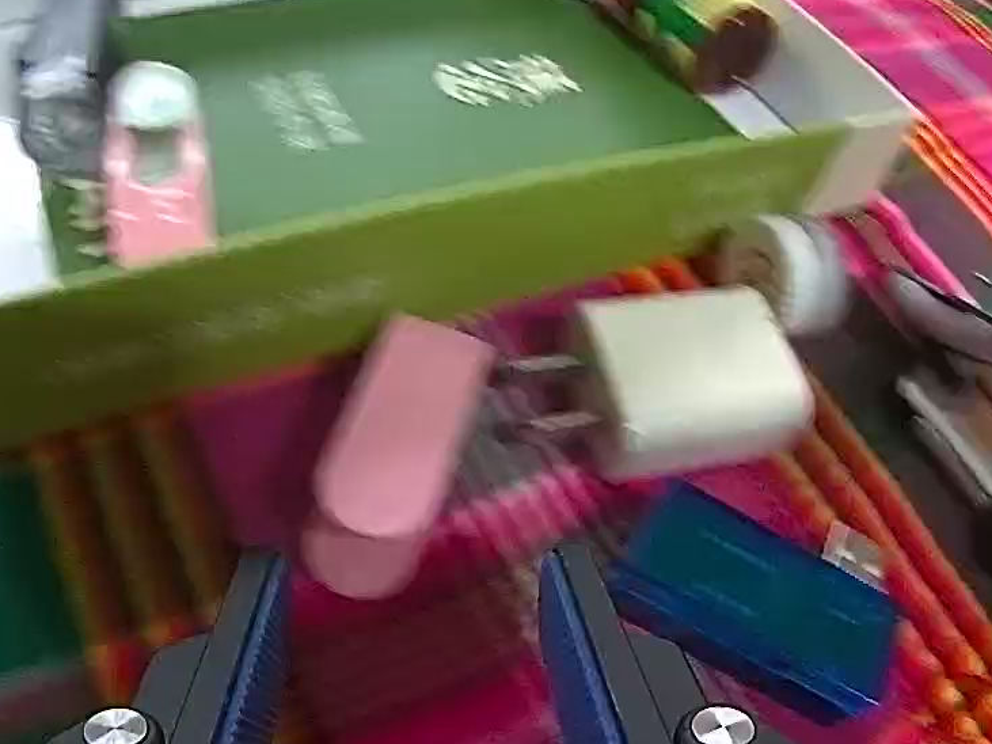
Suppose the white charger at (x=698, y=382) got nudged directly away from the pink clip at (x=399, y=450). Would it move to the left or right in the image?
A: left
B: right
B
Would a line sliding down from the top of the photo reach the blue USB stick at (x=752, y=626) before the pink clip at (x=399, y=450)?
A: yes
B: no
B
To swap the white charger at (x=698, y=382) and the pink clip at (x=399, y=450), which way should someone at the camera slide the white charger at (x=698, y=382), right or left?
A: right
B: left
B
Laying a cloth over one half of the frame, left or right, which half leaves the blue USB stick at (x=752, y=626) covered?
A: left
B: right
B
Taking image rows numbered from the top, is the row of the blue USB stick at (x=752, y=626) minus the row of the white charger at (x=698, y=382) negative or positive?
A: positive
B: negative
A
